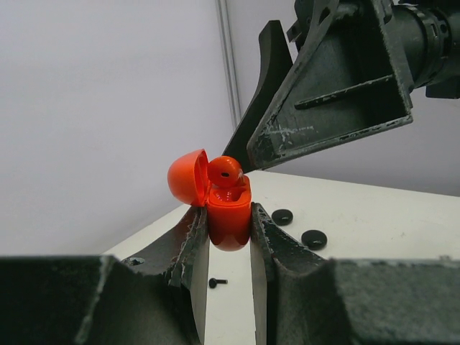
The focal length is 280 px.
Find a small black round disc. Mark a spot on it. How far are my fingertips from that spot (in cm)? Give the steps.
Where the fingertips would meet: at (230, 209), depth ~ 14.9 cm
Small black round disc: at (313, 238), depth ~ 54.1 cm
Forward = object depth - fingertip depth = 54.1 - 14.9 = 39.2 cm
Right of the fingertips ~ 16.0 cm
Down from the fingertips ~ 10.5 cm
Straight-line distance = sqrt(forward**2 + right**2 + down**2) = sqrt(39.2**2 + 16.0**2 + 10.5**2) = 43.6 cm
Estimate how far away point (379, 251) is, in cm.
50.7
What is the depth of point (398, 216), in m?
0.596
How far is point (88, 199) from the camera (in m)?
0.618
